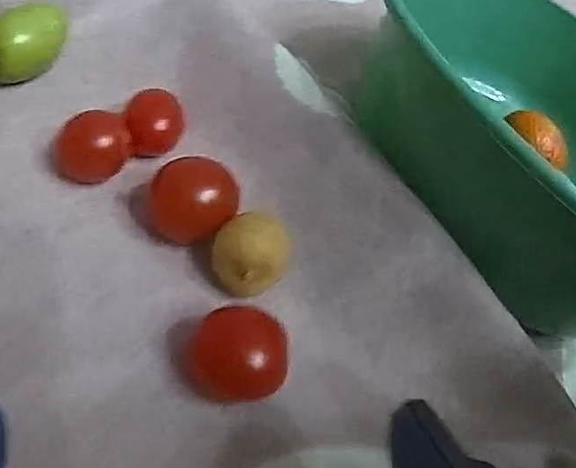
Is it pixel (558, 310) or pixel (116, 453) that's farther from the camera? Pixel (558, 310)
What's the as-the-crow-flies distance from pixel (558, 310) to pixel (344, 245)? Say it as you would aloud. Eighty-six millimetres
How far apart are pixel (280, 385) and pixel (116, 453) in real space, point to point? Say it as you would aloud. Fifty-one millimetres
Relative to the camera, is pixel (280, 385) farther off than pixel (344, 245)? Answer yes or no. No
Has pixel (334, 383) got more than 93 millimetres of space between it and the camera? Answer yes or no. Yes
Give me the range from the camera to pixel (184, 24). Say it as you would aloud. Two hundred forty-three millimetres
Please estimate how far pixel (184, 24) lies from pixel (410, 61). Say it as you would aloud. One hundred nineteen millimetres
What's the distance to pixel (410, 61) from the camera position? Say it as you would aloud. One hundred seventy-nine millimetres
